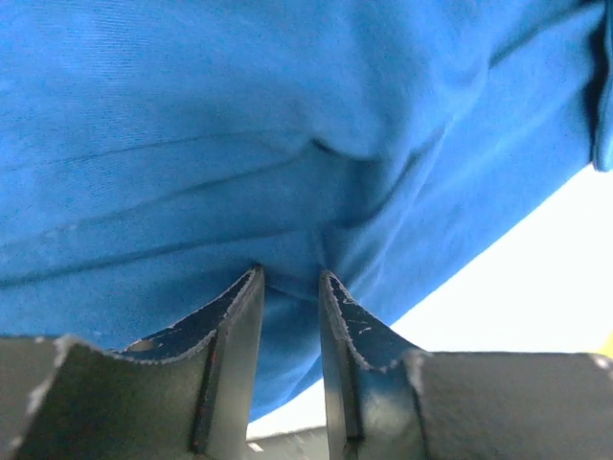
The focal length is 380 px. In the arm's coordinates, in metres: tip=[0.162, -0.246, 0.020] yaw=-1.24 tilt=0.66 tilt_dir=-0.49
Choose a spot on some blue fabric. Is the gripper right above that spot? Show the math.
Blue fabric: at (190, 143)
Spot straight below the gripper: (290, 276)
Error right in the image ≈ -0.030 m
Error up in the image ≈ 0.054 m
Image right, in the arm's axes = (cos(yaw), sin(yaw)) = (cos(-1.24), sin(-1.24)) = (0.325, -0.946)
Image up, in the arm's axes = (-sin(yaw), cos(yaw)) = (0.946, 0.325)
Move = error right · image right + error up · image up = -0.030 · (0.325, -0.946) + 0.054 · (0.946, 0.325) = (0.041, 0.046) m
Target = tip + move = (0.162, -0.246) + (0.041, 0.046) = (0.203, -0.200) m
Distance to move = √(0.041² + 0.046²) = 0.062 m
Lined up (within 0.02 m)? 0.062 ≥ 0.02, so no
